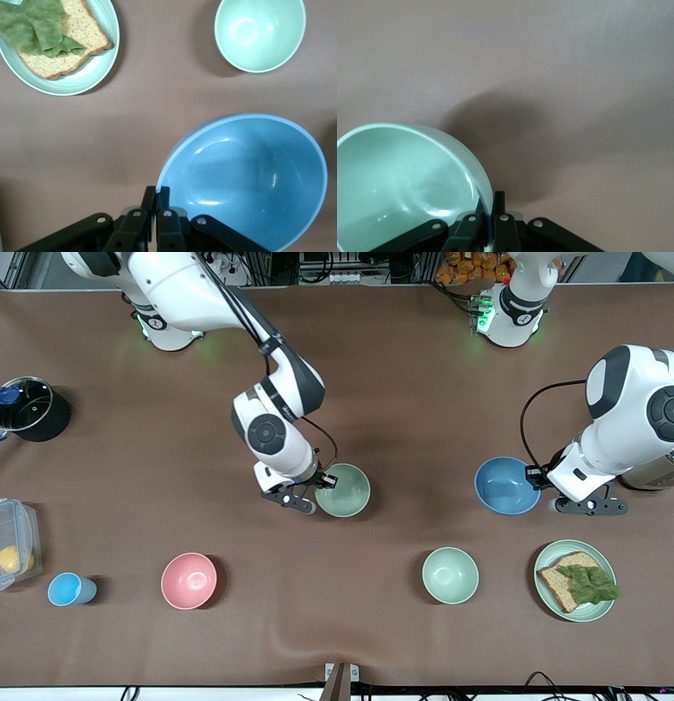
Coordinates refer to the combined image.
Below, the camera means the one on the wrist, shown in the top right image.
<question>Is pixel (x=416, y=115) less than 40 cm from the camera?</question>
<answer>yes</answer>
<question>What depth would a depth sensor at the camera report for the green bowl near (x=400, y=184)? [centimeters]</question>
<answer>18.7</answer>
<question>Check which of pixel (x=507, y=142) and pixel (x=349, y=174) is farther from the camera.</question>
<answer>pixel (x=507, y=142)</answer>
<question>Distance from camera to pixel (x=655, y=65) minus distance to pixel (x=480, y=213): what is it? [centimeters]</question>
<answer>5.8</answer>
